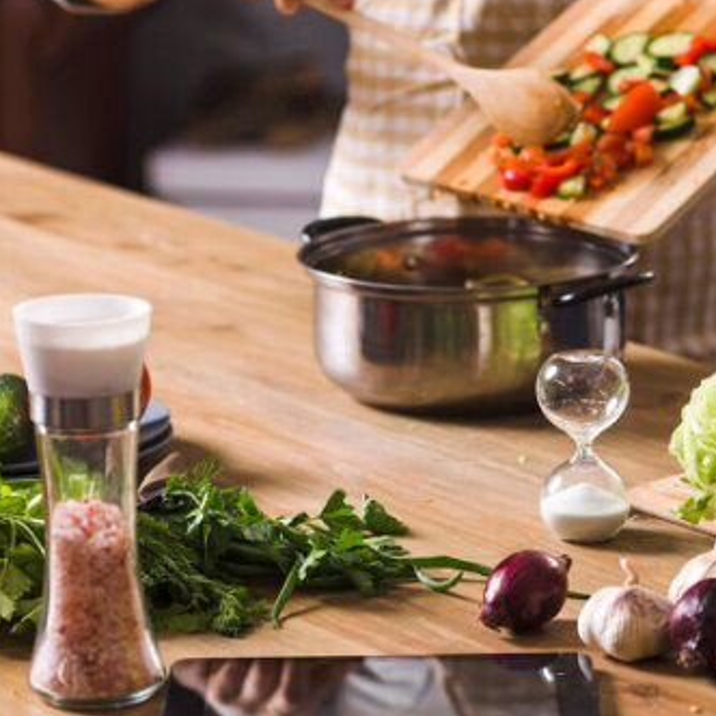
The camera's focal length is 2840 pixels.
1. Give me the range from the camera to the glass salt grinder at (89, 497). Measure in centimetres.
The distance between the lens and the glass salt grinder at (89, 497) is 140.0 centimetres.
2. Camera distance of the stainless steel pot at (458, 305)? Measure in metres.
The distance from the camera to the stainless steel pot at (458, 305) is 1.792 metres.
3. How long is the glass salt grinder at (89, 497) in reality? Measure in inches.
In the real world, the longest dimension of the glass salt grinder at (89, 497) is about 8.0 inches.
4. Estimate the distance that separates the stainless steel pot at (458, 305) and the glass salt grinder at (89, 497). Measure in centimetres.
The distance separating the stainless steel pot at (458, 305) and the glass salt grinder at (89, 497) is roughly 43.5 centimetres.
